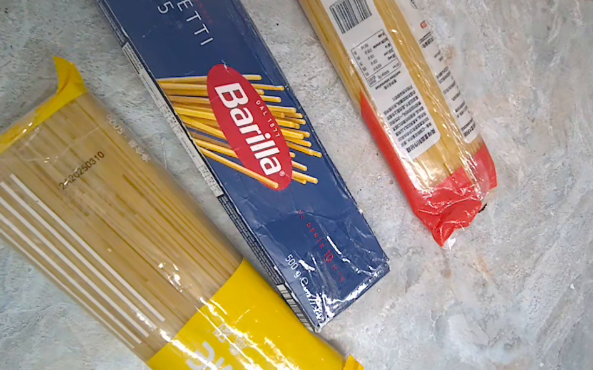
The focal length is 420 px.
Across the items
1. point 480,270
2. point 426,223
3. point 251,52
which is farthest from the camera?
point 480,270

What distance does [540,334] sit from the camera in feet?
1.341

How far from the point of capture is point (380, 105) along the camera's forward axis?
1.062ft

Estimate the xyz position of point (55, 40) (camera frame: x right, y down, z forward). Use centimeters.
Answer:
(-13.9, -8.2, 27.3)

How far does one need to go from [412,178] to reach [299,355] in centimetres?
15.1

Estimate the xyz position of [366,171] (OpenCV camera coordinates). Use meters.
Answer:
(0.059, -0.010, 0.344)

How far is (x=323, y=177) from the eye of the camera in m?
0.297

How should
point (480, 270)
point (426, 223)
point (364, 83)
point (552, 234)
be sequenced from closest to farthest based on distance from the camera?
point (364, 83) < point (426, 223) < point (480, 270) < point (552, 234)

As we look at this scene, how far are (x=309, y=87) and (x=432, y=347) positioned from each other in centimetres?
23.7

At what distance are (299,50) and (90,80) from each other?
0.458 feet

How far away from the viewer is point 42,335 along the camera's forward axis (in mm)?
278

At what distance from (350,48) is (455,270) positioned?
21.1 centimetres

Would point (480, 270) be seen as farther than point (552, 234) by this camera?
No

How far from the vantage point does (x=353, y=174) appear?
340 mm

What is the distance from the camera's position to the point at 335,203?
0.986 feet

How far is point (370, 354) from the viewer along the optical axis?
0.347 meters

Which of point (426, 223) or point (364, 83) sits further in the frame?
point (426, 223)

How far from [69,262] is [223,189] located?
0.087 meters

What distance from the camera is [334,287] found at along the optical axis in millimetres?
300

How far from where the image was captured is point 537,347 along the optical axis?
407 millimetres

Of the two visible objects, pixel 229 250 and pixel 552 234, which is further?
pixel 552 234

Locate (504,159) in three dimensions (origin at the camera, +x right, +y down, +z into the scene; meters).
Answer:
(0.209, -0.023, 0.391)
